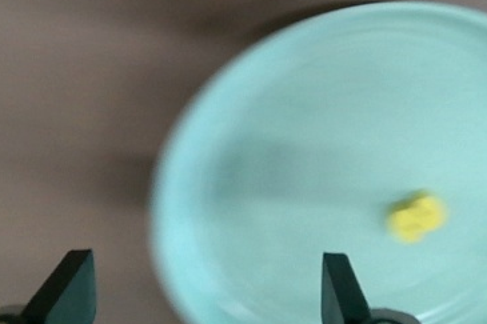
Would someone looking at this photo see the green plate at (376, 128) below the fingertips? No
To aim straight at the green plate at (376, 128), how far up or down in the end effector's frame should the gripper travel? Up: 3.3 cm
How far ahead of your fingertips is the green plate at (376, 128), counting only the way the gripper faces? ~7.7 cm
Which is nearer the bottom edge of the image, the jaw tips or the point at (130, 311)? The point at (130, 311)
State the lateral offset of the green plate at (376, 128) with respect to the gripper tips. Right: 7.2 cm
